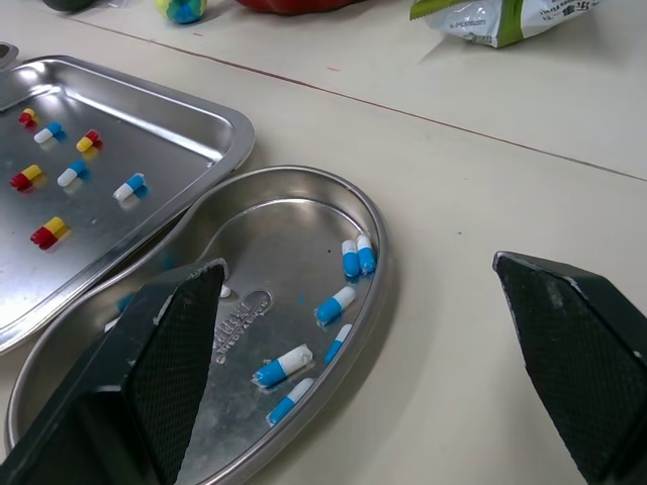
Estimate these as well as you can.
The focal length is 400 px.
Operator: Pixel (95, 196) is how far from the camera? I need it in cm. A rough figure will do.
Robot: 26 centimeters
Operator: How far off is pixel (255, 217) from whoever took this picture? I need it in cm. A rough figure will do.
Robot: 22 centimeters
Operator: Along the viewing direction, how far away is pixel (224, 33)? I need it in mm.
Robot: 415 millimeters
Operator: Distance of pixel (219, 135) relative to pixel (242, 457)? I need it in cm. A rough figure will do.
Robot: 20 centimeters
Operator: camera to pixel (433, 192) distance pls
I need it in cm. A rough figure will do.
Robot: 22 centimeters
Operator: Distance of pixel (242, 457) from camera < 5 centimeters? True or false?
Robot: false
